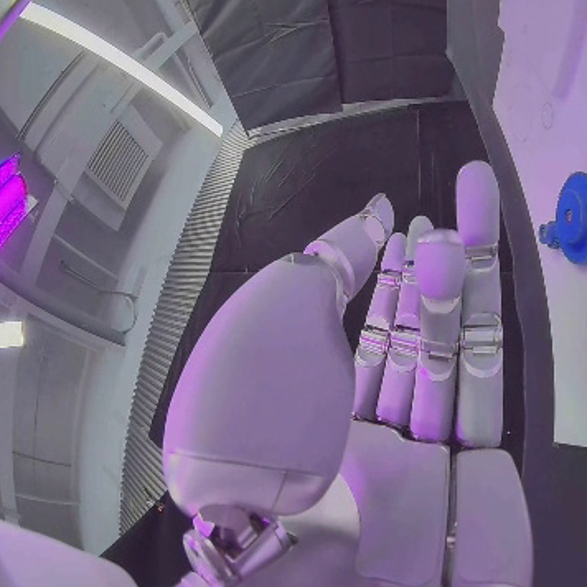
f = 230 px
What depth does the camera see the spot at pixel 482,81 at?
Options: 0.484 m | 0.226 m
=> 0.226 m
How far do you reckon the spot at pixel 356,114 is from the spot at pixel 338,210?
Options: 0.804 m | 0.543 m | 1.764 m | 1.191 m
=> 0.543 m
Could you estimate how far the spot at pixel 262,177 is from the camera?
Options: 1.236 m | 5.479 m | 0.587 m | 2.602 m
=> 1.236 m
